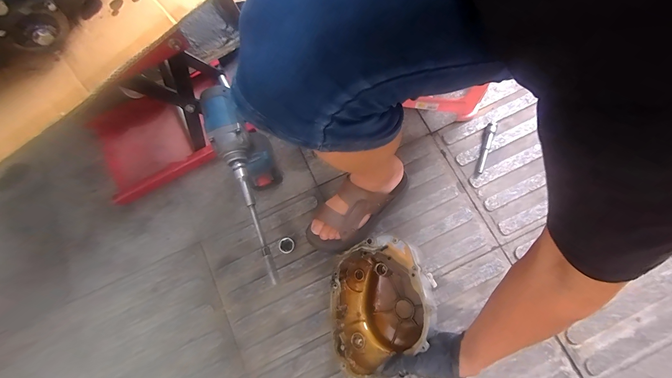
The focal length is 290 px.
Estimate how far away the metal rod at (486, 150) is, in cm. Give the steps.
Edge pixels: (492, 121), (476, 175)
Real size: about 13.2 cm
Size in the image = sqrt((492 - 476)^2 + (175 - 121)^2) = 56 px
Distance = focal length * real size / size in the image = 290 * 13.2 / 56 = 68.4 cm
